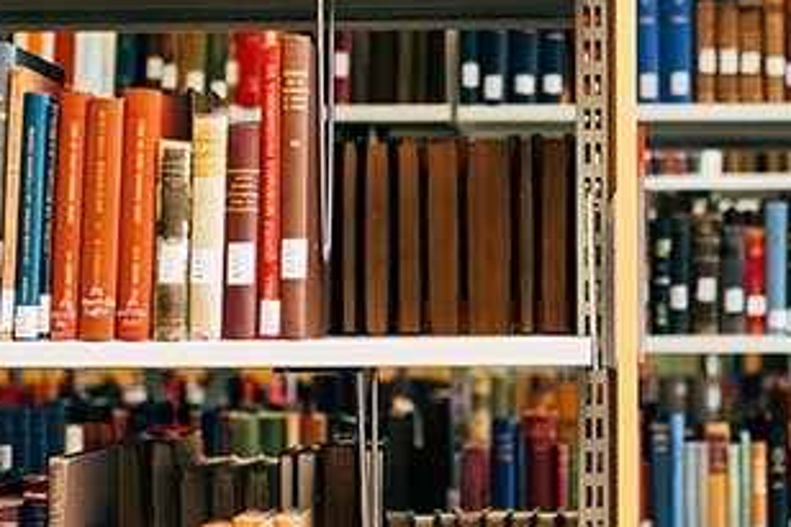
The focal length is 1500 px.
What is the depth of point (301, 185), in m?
1.627
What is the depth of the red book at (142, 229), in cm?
162.4
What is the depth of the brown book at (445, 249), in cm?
174.1
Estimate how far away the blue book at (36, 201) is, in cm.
162.4
